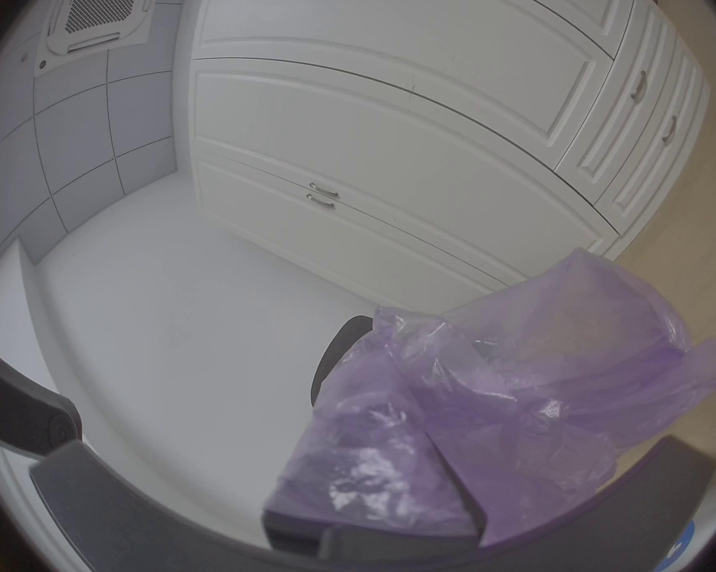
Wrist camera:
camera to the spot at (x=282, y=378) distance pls 81.8 cm
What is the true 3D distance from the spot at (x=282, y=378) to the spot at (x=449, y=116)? 105.1 cm
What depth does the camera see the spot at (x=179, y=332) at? 75.4 cm
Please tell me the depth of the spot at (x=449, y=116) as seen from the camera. 42.5 cm
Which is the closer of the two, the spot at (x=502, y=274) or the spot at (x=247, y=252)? the spot at (x=502, y=274)
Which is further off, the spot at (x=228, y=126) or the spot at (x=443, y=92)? the spot at (x=228, y=126)
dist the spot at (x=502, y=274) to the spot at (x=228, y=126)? 116.2 cm
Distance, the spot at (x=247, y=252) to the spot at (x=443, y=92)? 104.7 cm
